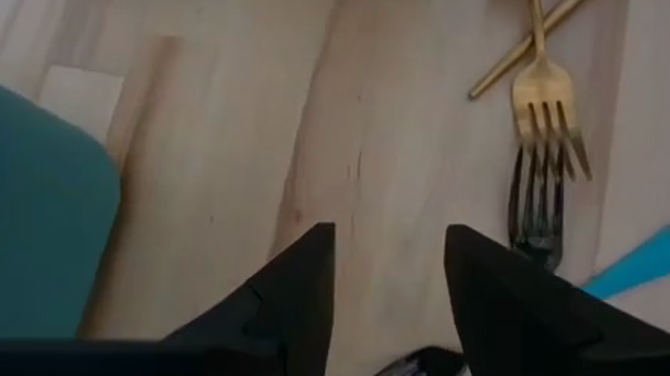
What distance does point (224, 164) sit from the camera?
0.23 metres

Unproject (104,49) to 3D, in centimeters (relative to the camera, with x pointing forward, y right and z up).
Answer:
(24.9, -11.7, 7.0)

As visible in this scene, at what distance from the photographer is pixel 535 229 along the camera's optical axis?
0.677 feet

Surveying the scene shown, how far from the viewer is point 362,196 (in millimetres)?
221

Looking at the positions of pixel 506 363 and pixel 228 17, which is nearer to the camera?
pixel 506 363

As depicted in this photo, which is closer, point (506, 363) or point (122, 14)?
point (506, 363)

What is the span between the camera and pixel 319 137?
0.748 ft

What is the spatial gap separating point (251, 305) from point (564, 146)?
0.19 metres

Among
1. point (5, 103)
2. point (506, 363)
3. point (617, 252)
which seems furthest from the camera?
point (617, 252)

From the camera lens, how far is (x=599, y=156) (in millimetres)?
212

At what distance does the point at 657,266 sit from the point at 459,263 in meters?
0.15

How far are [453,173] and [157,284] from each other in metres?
0.14

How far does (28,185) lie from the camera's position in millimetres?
158

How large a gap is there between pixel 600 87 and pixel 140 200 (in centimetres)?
21.8

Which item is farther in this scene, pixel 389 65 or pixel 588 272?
pixel 389 65

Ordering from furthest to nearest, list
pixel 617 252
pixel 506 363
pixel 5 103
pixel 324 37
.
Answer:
pixel 324 37 → pixel 617 252 → pixel 5 103 → pixel 506 363

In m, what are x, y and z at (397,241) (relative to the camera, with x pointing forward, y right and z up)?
(0.216, 0.027, -0.023)

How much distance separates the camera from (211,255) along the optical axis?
0.23 meters

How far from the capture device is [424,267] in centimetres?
21.3

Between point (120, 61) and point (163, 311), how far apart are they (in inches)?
4.91

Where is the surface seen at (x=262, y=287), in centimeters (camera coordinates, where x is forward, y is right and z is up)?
(7.5, -1.1, -1.5)

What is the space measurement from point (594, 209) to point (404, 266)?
0.09 metres

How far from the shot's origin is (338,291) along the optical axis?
8.49 inches
